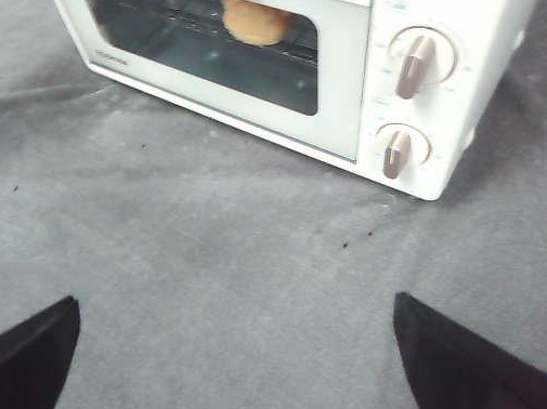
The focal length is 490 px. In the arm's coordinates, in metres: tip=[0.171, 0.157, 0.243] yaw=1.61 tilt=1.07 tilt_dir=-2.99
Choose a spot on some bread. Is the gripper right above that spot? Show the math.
Bread: pixel (255, 24)
Going straight down, the gripper lands: below the image
Gap right in the image ≈ -0.004 m
Gap up in the image ≈ 0.265 m
Image right, in the arm's axes = (cos(yaw), sin(yaw)) = (cos(1.61), sin(1.61)) = (-0.039, 0.999)
Image up, in the arm's axes = (-sin(yaw), cos(yaw)) = (-0.999, -0.039)
Move = gap right × image right + gap up × image up = -0.004 × (-0.039, 0.999) + 0.265 × (-0.999, -0.039) = (-0.265, -0.014) m
Target = tip + move = (0.171, 0.157) + (-0.265, -0.014) = (-0.094, 0.143) m
Length of the move = √((-0.265)² + (-0.014)²) = 0.265 m
Lined up (within 0.02 m)? 0.265 ≥ 0.02, so no
